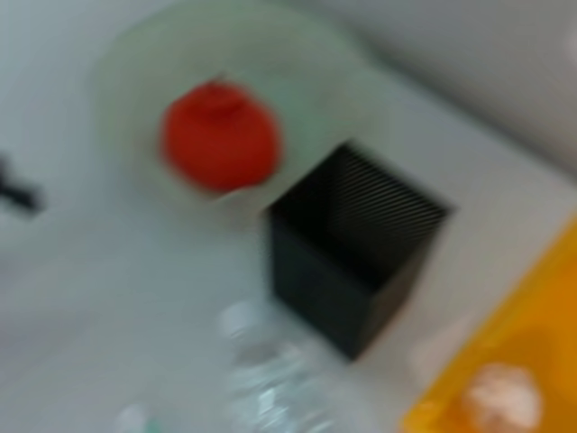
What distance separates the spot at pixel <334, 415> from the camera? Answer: It's roughly 34.9 cm from the lens.
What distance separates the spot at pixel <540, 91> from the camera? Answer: It's roughly 44.8 cm from the lens.
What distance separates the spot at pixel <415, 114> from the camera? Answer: It's roughly 48.6 cm from the lens.
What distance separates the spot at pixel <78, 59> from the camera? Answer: It's roughly 50.5 cm from the lens.
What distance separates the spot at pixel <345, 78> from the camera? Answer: It's roughly 49.8 cm from the lens.
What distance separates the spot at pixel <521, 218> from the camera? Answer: It's roughly 42.9 cm from the lens.
